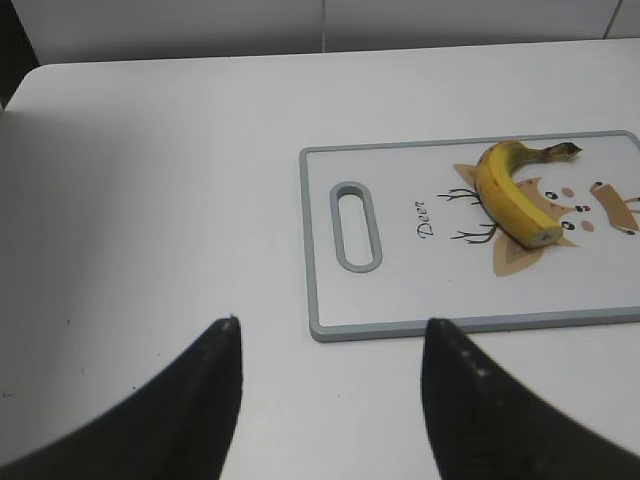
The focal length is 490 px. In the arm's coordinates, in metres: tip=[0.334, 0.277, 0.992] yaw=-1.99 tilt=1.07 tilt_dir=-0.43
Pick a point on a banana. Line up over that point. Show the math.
Banana: at (509, 195)
Spot straight below the gripper: below the picture
Gap right in the picture ≈ 0.168 m
Gap up in the picture ≈ 0.255 m
Picture right, in the arm's axes = (cos(yaw), sin(yaw)) = (cos(-1.99), sin(-1.99)) = (-0.407, -0.913)
Picture up, in the arm's axes = (-sin(yaw), cos(yaw)) = (0.913, -0.407)
Move = gap right * picture right + gap up * picture up = 0.168 * (-0.407, -0.913) + 0.255 * (0.913, -0.407) = (0.164, -0.257) m
Goal = tip + move = (0.334, 0.277) + (0.164, -0.257) = (0.498, 0.020) m
Distance to move = sqrt(0.164^2 + (-0.257)^2) = 0.305 m
Already lined up (within 0.02 m)? 0.305 >= 0.02, so no
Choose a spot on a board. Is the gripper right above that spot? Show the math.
Board: at (400, 290)
Spot straight below the gripper: below the picture
Gap right in the picture ≈ 0.067 m
Gap up in the picture ≈ 0.176 m
Picture right, in the arm's axes = (cos(yaw), sin(yaw)) = (cos(-1.99), sin(-1.99)) = (-0.407, -0.913)
Picture up, in the arm's axes = (-sin(yaw), cos(yaw)) = (0.913, -0.407)
Move = gap right * picture right + gap up * picture up = 0.067 * (-0.407, -0.913) + 0.176 * (0.913, -0.407) = (0.133, -0.133) m
Goal = tip + move = (0.334, 0.277) + (0.133, -0.133) = (0.467, 0.144) m
Distance to move = sqrt(0.133^2 + (-0.133)^2) = 0.188 m
Lined up (within 0.02 m)? 0.188 >= 0.02, so no
